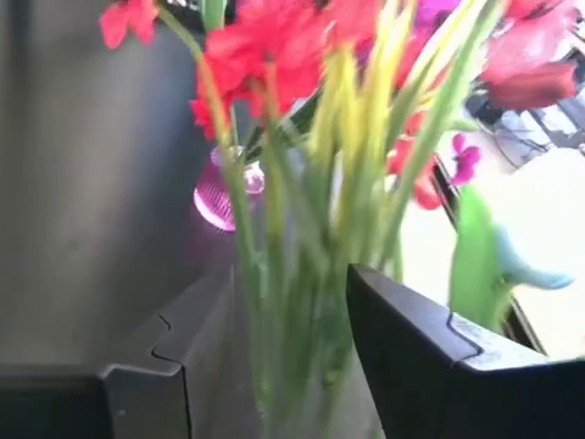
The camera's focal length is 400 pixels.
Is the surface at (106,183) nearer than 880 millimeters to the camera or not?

Yep.

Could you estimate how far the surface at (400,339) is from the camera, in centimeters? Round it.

8 centimeters.

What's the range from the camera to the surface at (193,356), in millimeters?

59 millimeters.

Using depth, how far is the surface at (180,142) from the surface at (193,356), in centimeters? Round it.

46 centimeters.

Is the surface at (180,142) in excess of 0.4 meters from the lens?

Yep.

